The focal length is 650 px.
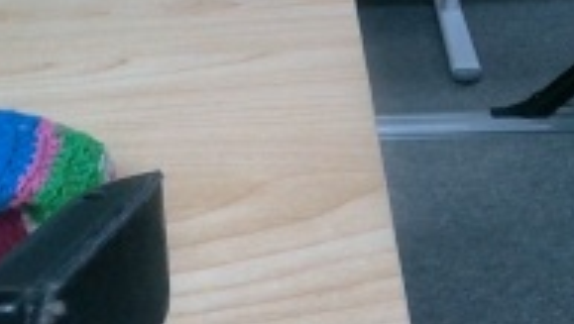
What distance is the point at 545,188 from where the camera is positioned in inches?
45.65

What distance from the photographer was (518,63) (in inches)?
61.22

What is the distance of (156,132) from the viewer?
0.253 metres

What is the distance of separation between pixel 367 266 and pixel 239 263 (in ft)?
0.122

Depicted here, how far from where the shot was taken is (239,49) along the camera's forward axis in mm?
309

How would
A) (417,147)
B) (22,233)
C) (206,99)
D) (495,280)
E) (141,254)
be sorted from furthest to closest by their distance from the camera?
(417,147) > (495,280) > (206,99) > (22,233) > (141,254)

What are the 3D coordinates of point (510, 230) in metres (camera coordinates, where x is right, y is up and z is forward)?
(0.384, -0.118, 1.074)

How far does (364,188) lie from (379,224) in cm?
1.9

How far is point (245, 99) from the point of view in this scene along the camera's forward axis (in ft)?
0.880

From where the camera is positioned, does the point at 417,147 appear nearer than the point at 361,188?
No

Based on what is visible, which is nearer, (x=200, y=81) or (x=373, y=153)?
(x=373, y=153)

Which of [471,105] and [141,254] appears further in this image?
[471,105]

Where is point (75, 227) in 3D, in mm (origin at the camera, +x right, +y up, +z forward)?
(-25, -8, 81)

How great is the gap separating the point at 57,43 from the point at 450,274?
812 millimetres

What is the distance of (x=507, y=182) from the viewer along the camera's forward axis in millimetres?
1186

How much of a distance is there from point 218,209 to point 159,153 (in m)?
0.042

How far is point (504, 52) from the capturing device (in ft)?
5.281

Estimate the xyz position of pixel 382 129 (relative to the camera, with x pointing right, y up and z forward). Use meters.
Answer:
(0.204, 0.068, 1.356)

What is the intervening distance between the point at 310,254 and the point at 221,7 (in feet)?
0.652

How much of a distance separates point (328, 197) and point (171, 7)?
0.614ft

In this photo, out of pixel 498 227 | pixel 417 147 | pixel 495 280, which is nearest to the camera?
pixel 495 280

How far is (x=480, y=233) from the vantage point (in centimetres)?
107.8

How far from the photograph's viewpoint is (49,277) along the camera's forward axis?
2.67 inches
